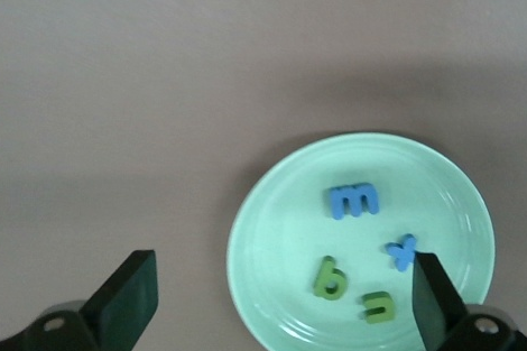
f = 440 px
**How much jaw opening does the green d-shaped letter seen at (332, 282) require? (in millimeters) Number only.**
25

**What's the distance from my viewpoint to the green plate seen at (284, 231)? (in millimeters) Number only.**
339

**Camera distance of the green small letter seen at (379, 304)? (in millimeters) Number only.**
345

